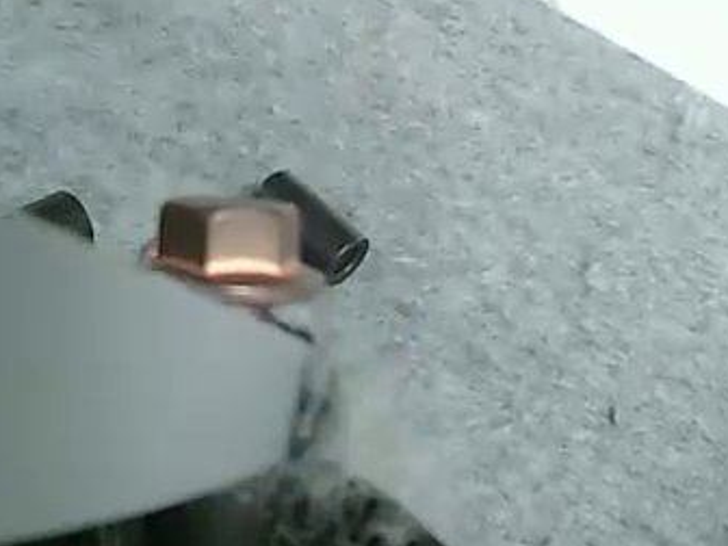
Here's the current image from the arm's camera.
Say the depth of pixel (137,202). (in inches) 11.1 in
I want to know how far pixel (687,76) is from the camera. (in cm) 44.6 cm
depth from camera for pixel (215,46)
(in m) 0.355 m
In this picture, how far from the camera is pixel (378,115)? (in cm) 35.5 cm
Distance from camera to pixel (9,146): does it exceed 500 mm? No
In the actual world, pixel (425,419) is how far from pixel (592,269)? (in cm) 9.9 cm
